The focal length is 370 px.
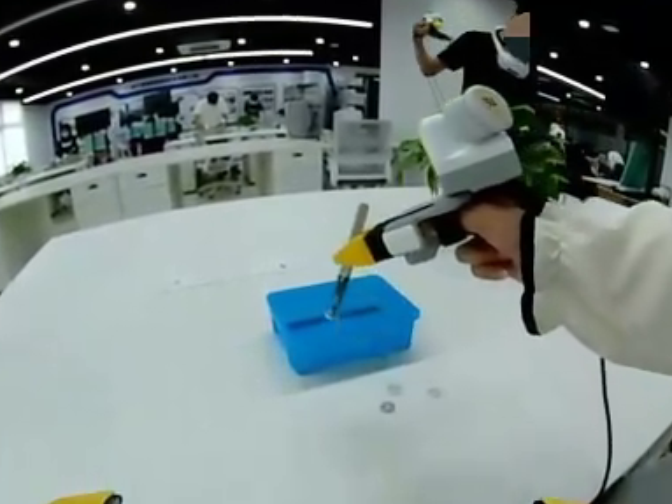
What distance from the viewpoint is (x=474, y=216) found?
265 millimetres

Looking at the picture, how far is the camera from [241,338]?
47.3cm

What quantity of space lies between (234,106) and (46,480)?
563.4 centimetres

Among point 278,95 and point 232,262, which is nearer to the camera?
point 232,262

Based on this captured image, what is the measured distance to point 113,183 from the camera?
7.659 feet

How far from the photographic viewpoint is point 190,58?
481.0cm

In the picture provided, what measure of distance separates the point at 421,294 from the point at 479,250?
12.35 inches

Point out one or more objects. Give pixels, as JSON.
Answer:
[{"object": "white sleeve", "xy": [662, 269]}]

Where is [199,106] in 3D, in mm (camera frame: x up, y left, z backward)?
(2226, 1970, -4946)

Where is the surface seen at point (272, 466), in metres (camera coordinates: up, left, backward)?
(-0.188, 0.057, -0.286)

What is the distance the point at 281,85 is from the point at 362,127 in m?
2.990

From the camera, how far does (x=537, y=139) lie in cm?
65.3

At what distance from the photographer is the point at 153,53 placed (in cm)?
466.8

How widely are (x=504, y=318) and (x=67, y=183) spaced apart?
2.927 meters

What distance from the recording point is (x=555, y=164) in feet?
2.178

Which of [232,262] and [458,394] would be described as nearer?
[458,394]

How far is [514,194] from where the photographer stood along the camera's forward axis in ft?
0.877

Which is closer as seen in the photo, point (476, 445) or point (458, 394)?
point (476, 445)
